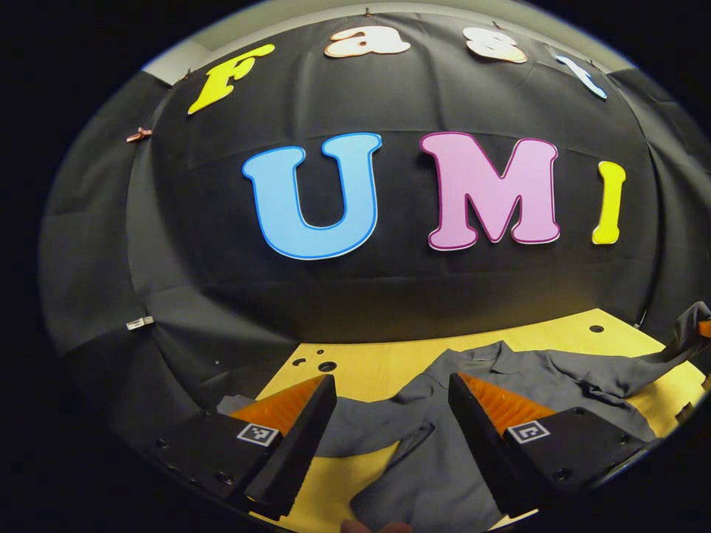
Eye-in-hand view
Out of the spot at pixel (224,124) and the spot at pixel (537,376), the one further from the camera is the spot at pixel (224,124).
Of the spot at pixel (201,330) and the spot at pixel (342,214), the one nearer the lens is the spot at pixel (342,214).
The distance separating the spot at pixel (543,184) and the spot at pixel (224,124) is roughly 863 mm.
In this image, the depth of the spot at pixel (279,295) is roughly 622 mm.
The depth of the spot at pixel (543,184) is 412 mm.
